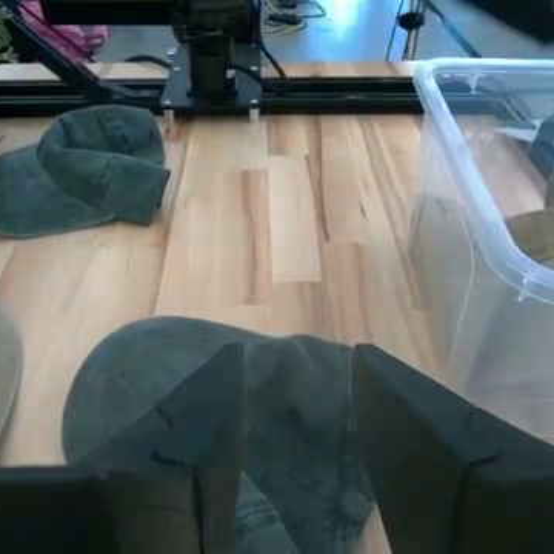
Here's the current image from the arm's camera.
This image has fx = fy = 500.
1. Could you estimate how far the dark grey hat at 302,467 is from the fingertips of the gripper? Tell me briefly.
I estimate 0.202m.
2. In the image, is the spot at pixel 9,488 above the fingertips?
No.
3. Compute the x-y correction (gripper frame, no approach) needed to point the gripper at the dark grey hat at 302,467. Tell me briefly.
You'd move 0.016m right and 0.147m down.
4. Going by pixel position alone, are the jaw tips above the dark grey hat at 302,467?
Yes.
